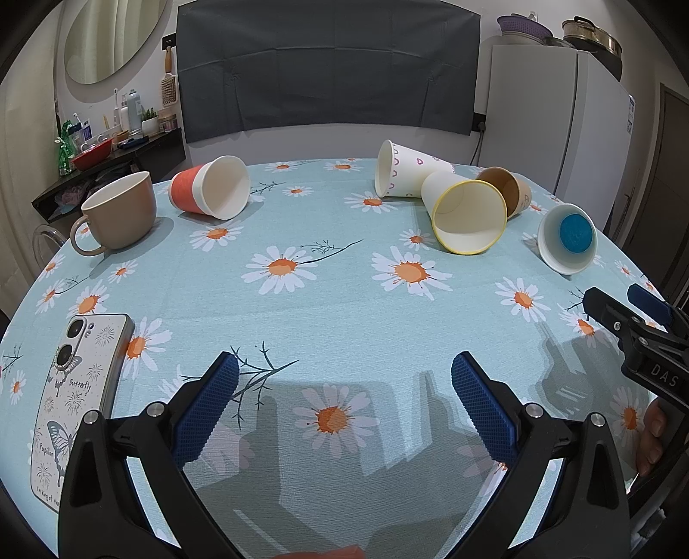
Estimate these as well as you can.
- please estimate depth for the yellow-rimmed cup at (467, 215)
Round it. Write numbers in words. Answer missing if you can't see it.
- Twenty-four centimetres.
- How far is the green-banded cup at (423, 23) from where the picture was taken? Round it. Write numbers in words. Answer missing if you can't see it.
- missing
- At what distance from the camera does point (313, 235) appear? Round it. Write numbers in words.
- Twenty-five centimetres.
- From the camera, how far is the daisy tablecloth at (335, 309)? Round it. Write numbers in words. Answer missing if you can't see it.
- Eighteen centimetres.
